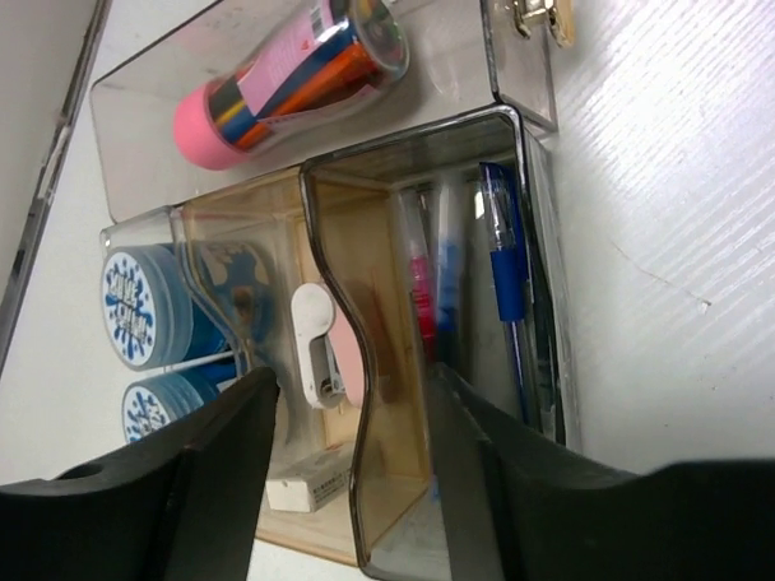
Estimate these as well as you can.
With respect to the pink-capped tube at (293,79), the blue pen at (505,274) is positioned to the right in the frame.
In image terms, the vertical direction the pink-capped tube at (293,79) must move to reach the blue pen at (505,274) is down.
